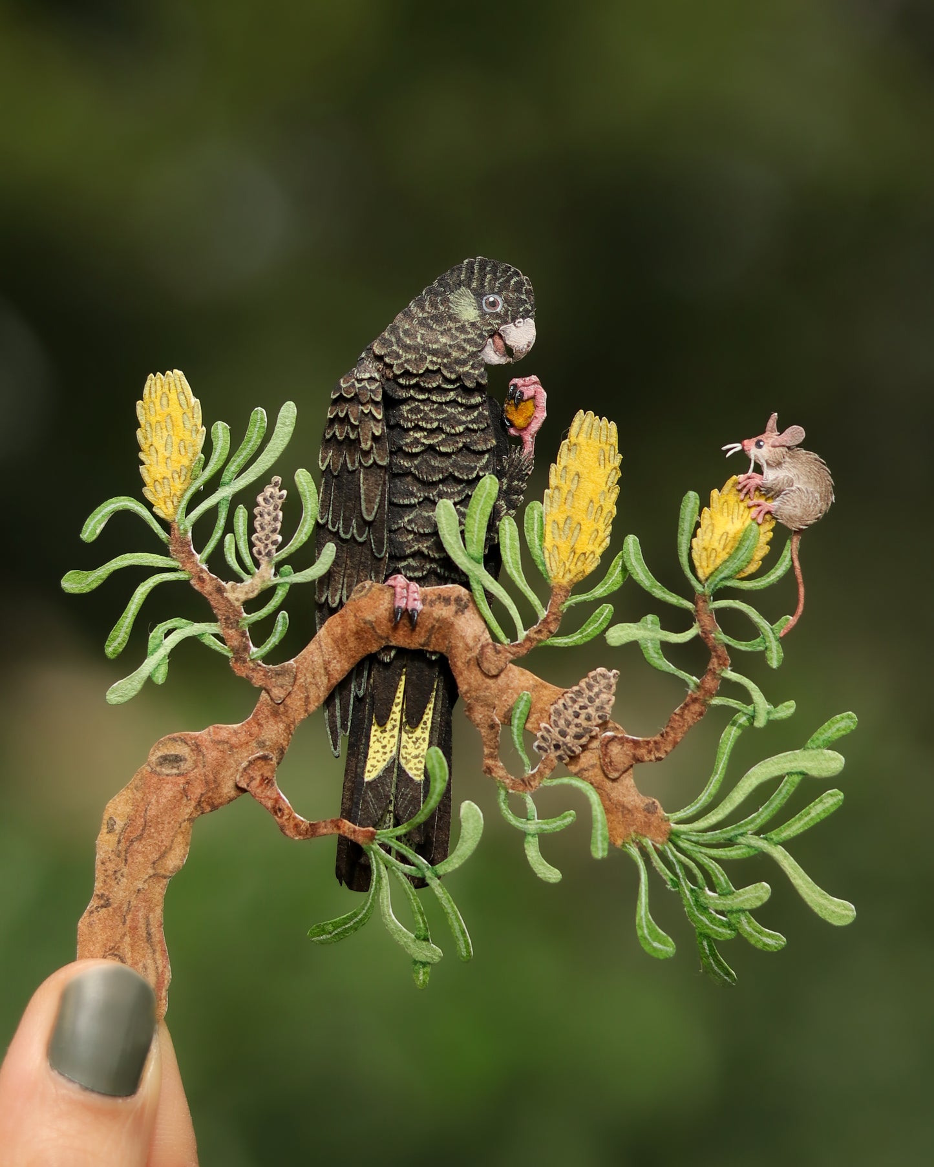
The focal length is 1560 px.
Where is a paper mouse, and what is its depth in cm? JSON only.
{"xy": [786, 488], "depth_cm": 18.1}
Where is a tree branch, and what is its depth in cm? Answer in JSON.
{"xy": [275, 722], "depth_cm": 18.5}
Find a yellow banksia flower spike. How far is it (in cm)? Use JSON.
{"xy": [580, 499], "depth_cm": 18.0}
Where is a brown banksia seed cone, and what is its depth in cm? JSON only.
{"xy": [578, 715], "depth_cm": 18.0}
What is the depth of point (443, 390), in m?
0.190
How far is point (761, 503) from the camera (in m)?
0.180
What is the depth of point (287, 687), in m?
0.185
